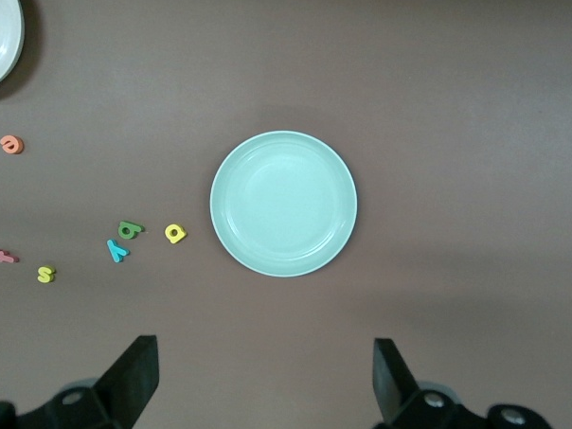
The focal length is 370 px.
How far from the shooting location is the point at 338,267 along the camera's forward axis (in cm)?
52.5

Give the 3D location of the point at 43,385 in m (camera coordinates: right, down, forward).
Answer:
(-0.388, 0.274, 0.588)

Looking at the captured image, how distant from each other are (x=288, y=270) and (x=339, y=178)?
146mm

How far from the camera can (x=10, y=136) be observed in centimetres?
52.4

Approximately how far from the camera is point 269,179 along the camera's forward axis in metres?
0.508

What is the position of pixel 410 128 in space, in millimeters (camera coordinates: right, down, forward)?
(168, -117, 490)

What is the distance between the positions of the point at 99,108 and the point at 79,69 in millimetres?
59

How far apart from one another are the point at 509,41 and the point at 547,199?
0.715 ft

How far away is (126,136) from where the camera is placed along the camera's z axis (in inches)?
20.41

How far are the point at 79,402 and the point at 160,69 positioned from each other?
1.583 feet

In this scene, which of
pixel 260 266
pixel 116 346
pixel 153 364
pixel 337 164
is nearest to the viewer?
pixel 153 364

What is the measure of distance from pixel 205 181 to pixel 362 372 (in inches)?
14.42

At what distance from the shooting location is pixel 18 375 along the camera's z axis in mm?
588

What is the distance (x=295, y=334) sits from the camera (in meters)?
0.546

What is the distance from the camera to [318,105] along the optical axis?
0.494 metres

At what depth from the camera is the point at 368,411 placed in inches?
21.90

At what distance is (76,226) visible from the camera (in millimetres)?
544

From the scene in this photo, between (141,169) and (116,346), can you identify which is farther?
(116,346)

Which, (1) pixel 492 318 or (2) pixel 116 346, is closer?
(1) pixel 492 318

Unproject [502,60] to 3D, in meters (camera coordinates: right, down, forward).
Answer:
(0.284, -0.203, 0.470)

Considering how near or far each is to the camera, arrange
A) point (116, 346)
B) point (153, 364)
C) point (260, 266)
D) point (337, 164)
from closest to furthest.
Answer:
point (153, 364) → point (337, 164) → point (260, 266) → point (116, 346)

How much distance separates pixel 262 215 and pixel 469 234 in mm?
290
